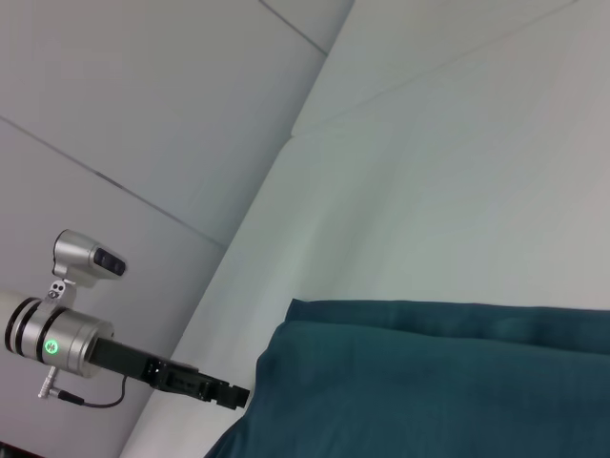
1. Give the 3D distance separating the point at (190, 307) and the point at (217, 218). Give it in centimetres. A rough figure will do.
17 centimetres
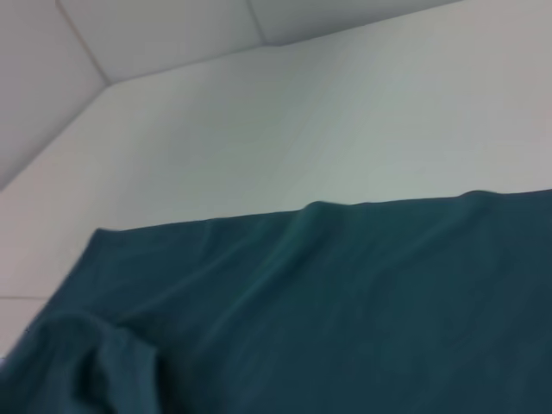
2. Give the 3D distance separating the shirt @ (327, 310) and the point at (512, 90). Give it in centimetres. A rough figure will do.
33 centimetres
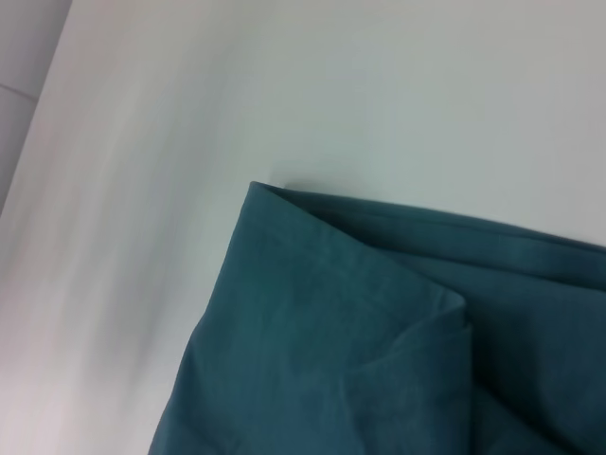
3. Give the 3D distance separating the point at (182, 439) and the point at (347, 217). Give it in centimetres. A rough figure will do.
17 centimetres
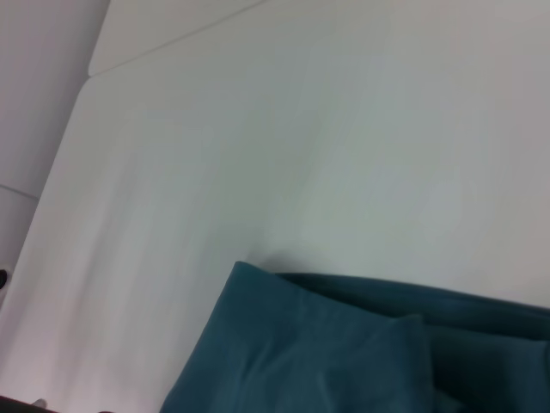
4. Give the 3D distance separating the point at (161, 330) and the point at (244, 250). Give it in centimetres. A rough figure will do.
12 centimetres
